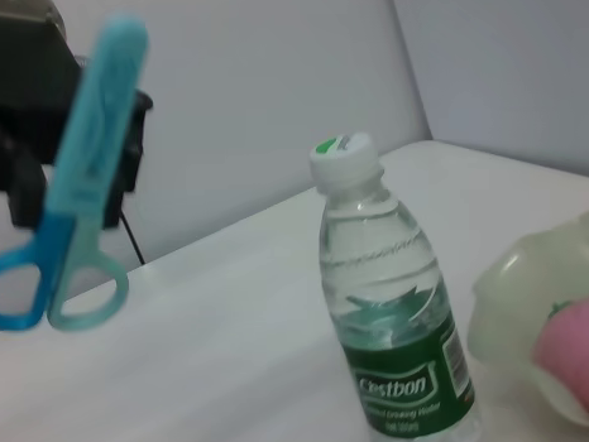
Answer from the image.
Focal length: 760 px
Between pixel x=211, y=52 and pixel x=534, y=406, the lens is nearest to pixel x=534, y=406.
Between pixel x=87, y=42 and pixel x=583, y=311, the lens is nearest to pixel x=583, y=311.
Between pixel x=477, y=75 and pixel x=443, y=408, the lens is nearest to pixel x=443, y=408.
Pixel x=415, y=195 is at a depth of 75.9 cm.
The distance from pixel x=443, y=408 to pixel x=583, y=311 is 8.5 cm.
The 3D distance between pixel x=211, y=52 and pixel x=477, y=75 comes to 27.3 cm.
